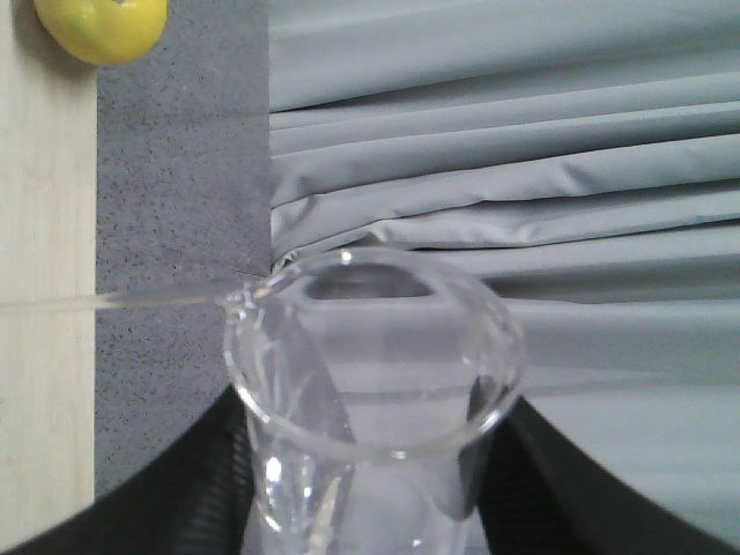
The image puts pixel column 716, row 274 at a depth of 58.8 cm.
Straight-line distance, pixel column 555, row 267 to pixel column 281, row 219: 32.4 cm.
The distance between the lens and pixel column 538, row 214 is 62.9 cm.
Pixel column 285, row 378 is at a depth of 10.3 cm.
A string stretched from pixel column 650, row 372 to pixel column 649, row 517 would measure 62.9 cm.
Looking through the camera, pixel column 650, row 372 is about 63.1 cm away.
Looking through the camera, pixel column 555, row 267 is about 59.9 cm away.
